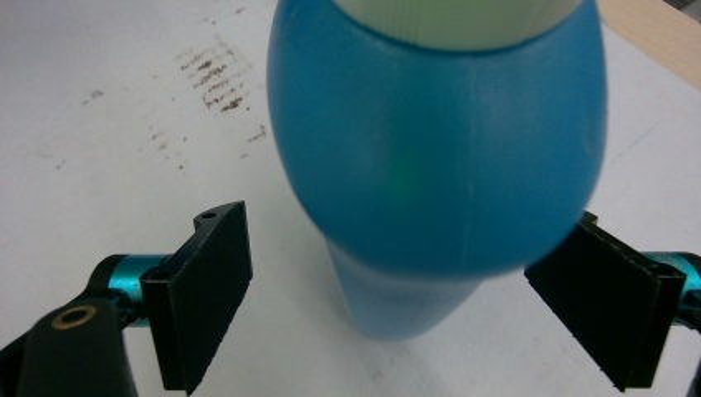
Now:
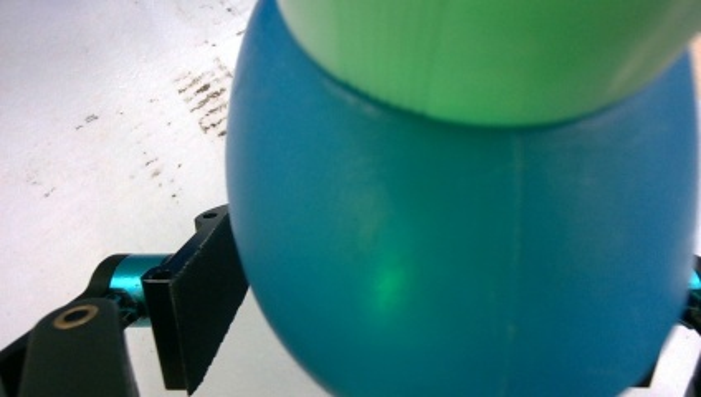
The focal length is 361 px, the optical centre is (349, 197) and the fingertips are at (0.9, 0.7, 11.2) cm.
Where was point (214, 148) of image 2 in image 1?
[218, 122]
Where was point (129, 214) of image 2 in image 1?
[138, 184]
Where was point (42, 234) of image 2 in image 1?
[53, 203]
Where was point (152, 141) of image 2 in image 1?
[158, 116]
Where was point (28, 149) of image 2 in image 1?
[37, 124]
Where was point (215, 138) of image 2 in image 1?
[219, 112]
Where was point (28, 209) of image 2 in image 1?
[40, 181]
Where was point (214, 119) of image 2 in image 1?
[216, 95]
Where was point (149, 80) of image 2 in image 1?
[152, 57]
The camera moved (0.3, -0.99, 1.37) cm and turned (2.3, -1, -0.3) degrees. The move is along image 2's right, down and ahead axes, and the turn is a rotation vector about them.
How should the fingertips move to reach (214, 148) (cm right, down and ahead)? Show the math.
Same point in image 1: (218, 122)
Lens distortion: small
With the camera's turn undone = (218, 122) rotated by (-2.3, 1, 0.3) degrees = (226, 137)
Shift in x = 226 - 214 = 12 px
Pixels from centre = 226 - 349 = -123 px
Depth = (focal length * move right - pixels from centre * move ahead) / shift = (361 * 0.3 - (-123) * 1.37) / 12 = (108.3 - (-168.51)) / 12 = 276.81 / 12 = 23.1 cm
Right of the camera = (x - centre x) * depth / focal length = (214 - 349) * 23.1 / 361 = -8.6 cm
Down from the camera = (y - centre y) * depth / focal length = (148 - 197) * 23.1 / 361 = -3.1 cm
From the fingertips = (right, down, depth) - fingertips = (-8.6, -3.1, 23.1) - (0.9, 0.7, 11.2) = (-9.5, -3.8, 11.9) cm
Between the fingers? no
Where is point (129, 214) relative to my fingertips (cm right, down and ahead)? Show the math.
Same point in image 1: (138, 184)
Lens distortion: small
With the camera's turn undone = (138, 184) rotated by (-2.3, 1, 0.3) degrees = (147, 197)
Shift in x = 147 - 129 = 18 px
Pixels from centre = 147 - 349 = -202 px
Depth = (focal length * move right - pixels from centre * move ahead) / shift = (361 * 0.3 - (-202) * 1.37) / 18 = (108.3 - (-276.74)) / 18 = 385.04 / 18 = 21.4 cm
Right of the camera ≈ -13.2 cm
Down from the camera ≈ 1.0 cm
From the fingertips = (right, down, depth) - fingertips = (-13.2, 1.0, 21.4) - (0.9, 0.7, 11.2) = (-14.1, 0.3, 10.2) cm
Between the fingers? no
